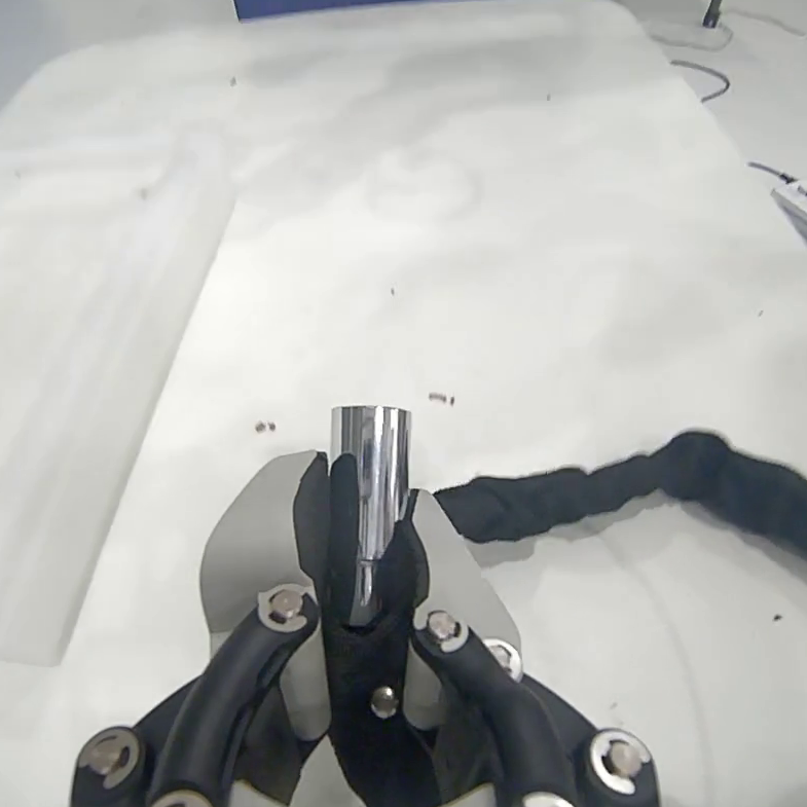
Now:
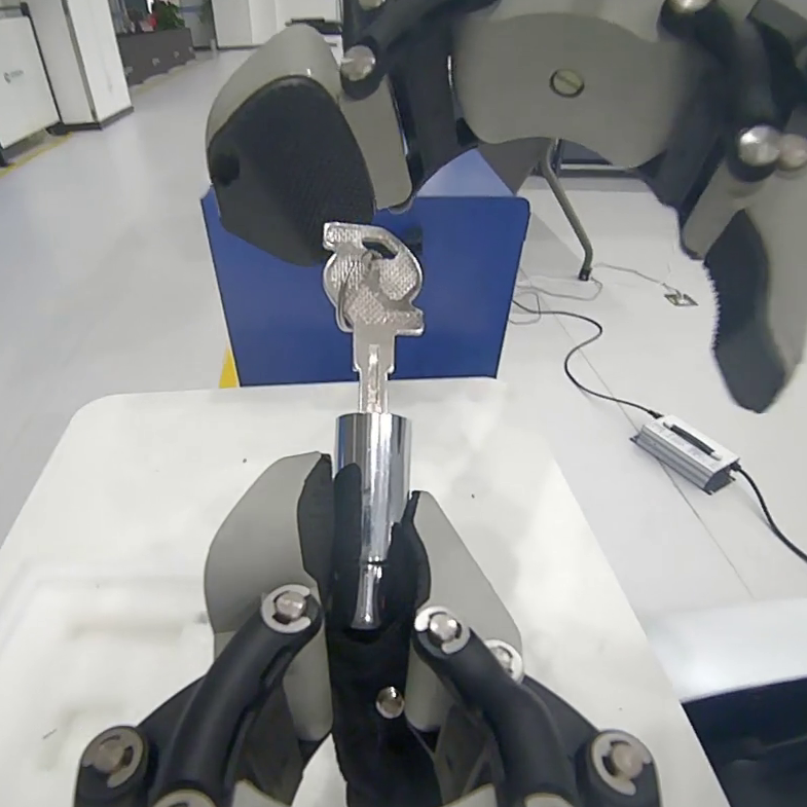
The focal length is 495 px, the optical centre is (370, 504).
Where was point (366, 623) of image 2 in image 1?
moved
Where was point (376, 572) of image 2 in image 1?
moved
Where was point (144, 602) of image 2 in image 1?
[75, 190]
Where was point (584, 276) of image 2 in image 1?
[710, 21]
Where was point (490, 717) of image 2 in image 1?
on the gripper
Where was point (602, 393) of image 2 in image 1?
[723, 156]
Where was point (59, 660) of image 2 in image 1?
out of view
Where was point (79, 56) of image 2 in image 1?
out of view
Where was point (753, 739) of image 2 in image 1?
out of view
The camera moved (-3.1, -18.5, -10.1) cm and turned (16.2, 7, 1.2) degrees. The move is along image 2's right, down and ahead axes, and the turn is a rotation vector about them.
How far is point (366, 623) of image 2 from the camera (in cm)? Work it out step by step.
Same point in image 1: it moved, so can't triangulate
Depth by eye ~ 10.3 cm
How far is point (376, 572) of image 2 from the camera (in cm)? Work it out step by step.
Same point in image 1: it moved, so can't triangulate
Depth by eye ~ 10.6 cm
